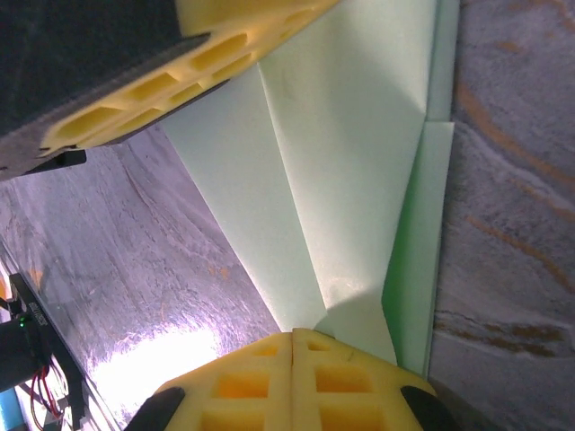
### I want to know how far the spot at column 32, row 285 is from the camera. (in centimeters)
36.5

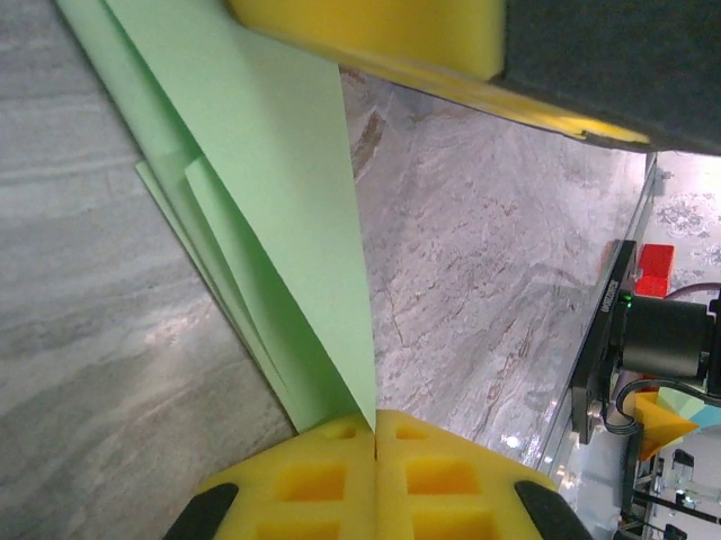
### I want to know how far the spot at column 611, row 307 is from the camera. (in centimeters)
34.0

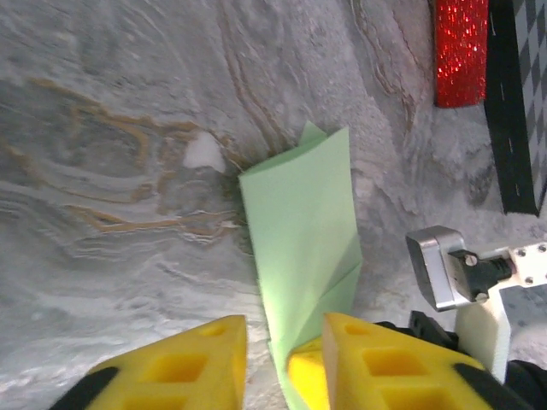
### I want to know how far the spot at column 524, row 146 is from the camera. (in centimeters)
41.7

